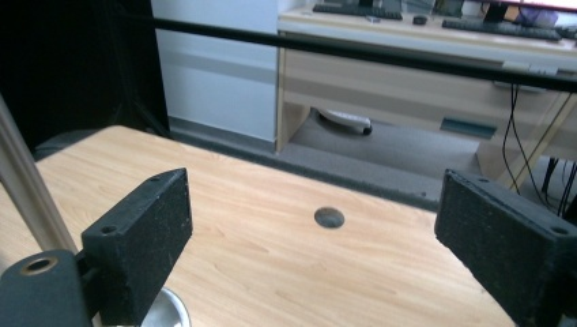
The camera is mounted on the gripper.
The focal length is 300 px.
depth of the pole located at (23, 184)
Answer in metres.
0.178 metres or so.

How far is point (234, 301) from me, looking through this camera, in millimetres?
355 millimetres from the camera.

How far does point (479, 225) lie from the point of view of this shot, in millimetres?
The camera is 77 millimetres from point (479, 225).

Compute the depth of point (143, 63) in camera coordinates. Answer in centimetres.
Estimated at 149.8 centimetres.

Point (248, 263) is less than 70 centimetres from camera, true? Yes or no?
Yes

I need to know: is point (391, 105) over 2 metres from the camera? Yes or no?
No

